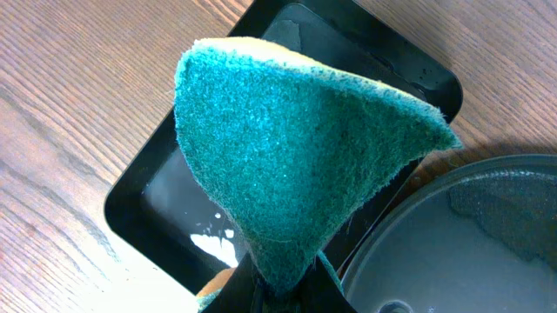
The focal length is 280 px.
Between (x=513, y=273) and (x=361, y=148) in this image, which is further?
(x=513, y=273)

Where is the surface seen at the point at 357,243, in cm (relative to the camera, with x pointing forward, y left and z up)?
(25.8, -7.0, -7.8)

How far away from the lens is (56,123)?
27.7 cm

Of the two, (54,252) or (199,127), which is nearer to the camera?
(199,127)

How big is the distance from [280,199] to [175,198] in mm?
234

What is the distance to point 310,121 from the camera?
0.06m

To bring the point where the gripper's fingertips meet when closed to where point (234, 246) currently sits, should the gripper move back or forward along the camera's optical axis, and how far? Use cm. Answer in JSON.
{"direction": "forward", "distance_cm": 17.6}

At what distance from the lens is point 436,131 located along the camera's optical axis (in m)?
0.06

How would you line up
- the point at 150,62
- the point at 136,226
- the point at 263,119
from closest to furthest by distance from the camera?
the point at 263,119, the point at 136,226, the point at 150,62

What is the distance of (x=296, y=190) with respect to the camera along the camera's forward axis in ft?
0.21

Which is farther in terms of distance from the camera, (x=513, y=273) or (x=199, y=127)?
(x=513, y=273)

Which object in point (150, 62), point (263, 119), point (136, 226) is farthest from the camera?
point (150, 62)

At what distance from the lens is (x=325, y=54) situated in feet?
0.89

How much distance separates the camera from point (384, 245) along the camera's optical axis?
0.26 metres

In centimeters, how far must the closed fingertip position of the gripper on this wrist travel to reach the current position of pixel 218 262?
19.7

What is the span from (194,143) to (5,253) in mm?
345

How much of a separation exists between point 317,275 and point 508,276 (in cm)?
29.1

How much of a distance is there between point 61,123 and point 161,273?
179mm

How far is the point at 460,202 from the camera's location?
0.26 meters

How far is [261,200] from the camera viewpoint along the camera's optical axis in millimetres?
65

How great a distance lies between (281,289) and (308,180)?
29 mm

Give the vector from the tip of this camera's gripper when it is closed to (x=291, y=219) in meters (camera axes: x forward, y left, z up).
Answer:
(-0.030, -0.004, 0.019)

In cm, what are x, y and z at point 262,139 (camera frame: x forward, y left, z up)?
(6.2, 0.4, 0.4)

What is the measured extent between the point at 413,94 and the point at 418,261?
0.16 meters

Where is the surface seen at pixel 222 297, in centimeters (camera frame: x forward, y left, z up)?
(5.9, 1.2, -3.0)

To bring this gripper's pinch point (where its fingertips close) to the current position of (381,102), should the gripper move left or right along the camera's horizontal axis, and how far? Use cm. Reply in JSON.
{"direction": "right", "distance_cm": 2.2}

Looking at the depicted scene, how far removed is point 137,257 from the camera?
275mm
